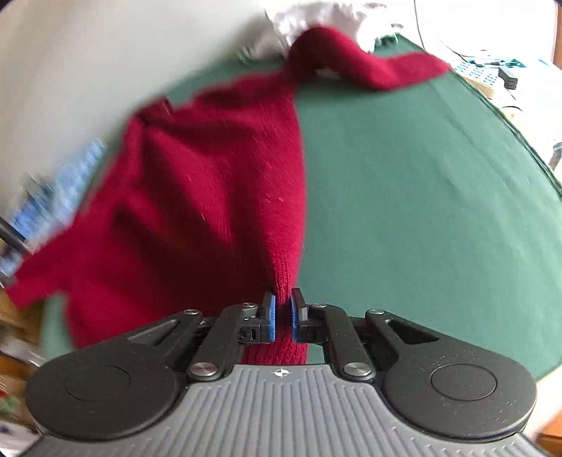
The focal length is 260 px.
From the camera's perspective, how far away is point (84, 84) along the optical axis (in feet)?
1.614

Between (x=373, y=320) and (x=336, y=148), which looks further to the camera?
(x=336, y=148)

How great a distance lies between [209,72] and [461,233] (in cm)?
66.7

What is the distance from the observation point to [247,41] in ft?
1.677

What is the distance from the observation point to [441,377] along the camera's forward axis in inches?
1.97

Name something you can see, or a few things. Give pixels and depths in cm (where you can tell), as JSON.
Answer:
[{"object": "dark red knitted sweater", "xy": [218, 196]}, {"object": "green table cover", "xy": [421, 210], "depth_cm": 23.0}]

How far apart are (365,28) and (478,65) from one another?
1.481 feet

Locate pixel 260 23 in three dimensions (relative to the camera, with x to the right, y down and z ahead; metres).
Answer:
(-0.058, -0.508, 0.473)

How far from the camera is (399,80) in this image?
1.053 ft

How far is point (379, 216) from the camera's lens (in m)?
0.241

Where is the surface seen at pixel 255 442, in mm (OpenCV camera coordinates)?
(-5, 38, 37)

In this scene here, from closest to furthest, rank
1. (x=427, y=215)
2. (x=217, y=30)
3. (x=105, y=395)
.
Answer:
(x=105, y=395)
(x=427, y=215)
(x=217, y=30)

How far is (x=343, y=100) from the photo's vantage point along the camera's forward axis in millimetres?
347

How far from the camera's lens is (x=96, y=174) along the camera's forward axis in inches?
19.53

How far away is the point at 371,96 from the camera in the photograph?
33.5cm

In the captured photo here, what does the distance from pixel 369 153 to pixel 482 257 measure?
170 millimetres

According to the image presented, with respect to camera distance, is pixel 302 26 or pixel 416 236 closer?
pixel 416 236

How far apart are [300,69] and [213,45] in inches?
12.47
